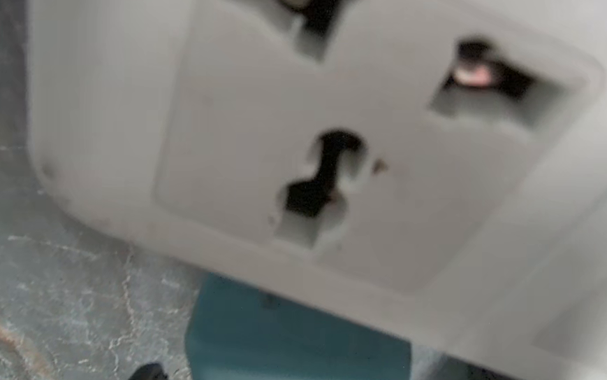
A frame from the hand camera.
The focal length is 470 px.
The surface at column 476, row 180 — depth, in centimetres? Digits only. 4.9
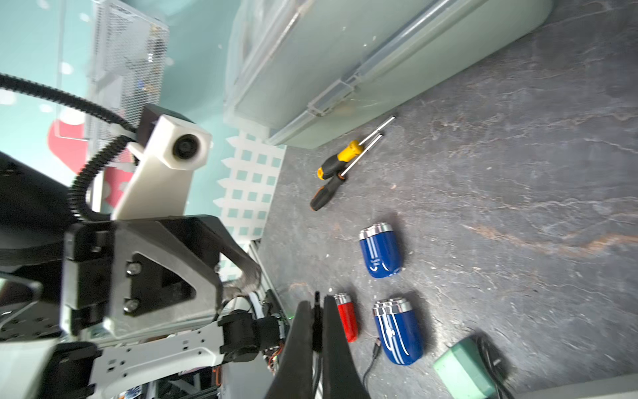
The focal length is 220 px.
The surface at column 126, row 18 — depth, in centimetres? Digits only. 36.2
